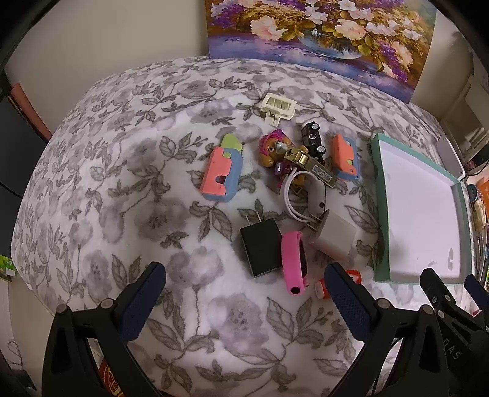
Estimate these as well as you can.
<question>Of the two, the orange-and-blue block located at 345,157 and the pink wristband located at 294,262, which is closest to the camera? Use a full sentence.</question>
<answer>Comparing the orange-and-blue block located at 345,157 with the pink wristband located at 294,262, the nearer to the camera is the pink wristband.</answer>
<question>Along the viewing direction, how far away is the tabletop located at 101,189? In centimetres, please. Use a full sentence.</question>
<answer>Seen from the camera, the tabletop located at 101,189 lies at a depth of 23.9cm.</answer>
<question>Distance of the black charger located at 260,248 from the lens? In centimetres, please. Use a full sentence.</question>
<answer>Seen from the camera, the black charger located at 260,248 lies at a depth of 17.7cm.</answer>
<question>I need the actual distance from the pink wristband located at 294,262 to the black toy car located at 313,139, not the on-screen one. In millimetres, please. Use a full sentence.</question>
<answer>distance from the pink wristband located at 294,262 to the black toy car located at 313,139 is roughly 164mm</answer>
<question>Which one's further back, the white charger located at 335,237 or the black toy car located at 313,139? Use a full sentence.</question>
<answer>Ranking the white charger located at 335,237 and the black toy car located at 313,139 by depth, the farther comes out as the black toy car.</answer>
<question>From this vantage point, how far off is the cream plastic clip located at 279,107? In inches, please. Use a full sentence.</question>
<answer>The cream plastic clip located at 279,107 is at a depth of 10.2in.</answer>
